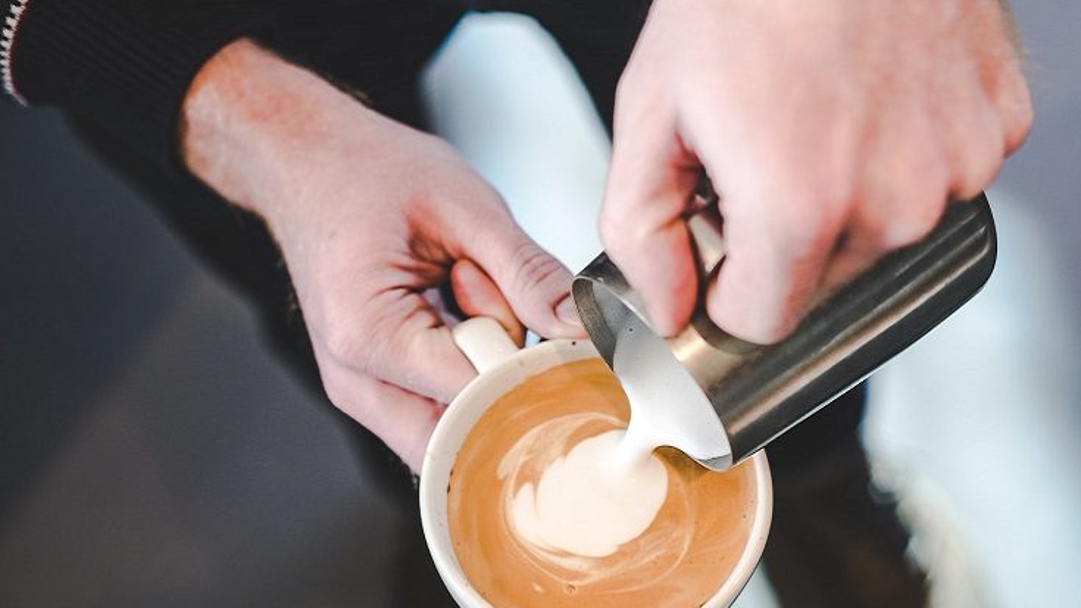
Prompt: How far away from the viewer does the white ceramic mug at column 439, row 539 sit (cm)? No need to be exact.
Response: about 40 cm

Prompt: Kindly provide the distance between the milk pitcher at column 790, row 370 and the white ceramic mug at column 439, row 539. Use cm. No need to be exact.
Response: about 12 cm

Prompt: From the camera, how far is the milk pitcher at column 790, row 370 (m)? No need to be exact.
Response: about 0.35 m

